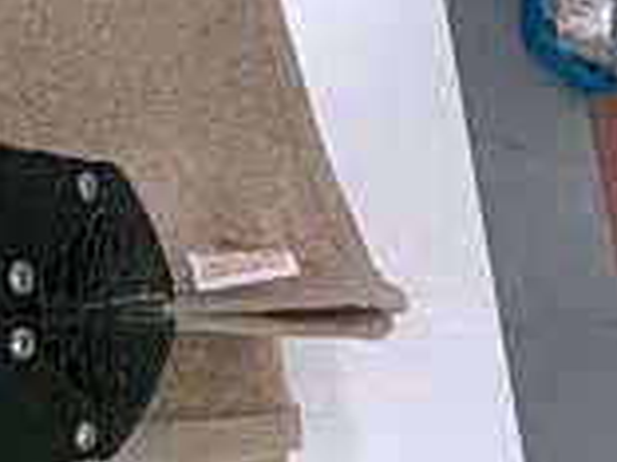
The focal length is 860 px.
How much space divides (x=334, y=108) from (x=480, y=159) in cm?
151.8

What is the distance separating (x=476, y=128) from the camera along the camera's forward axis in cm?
186.3

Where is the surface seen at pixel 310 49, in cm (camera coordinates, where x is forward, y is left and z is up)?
(37.3, -0.3, 7.6)

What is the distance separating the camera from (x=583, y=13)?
79.18 inches

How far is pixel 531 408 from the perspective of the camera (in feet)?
5.69

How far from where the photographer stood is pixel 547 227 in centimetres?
194.2

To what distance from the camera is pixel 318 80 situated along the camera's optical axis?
1.216ft

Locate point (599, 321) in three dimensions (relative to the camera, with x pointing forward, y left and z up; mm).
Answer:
(1982, -700, -217)

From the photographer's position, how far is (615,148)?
2.26m

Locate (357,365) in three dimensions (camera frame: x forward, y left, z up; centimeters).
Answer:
(34.3, -2.0, -5.4)

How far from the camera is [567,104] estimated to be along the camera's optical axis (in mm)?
2142

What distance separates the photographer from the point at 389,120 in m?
0.39

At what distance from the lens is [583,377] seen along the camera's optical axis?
6.179ft

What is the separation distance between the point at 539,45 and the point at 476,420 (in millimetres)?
1773

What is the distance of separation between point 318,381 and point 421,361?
55 mm

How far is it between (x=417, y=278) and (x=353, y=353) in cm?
5.3
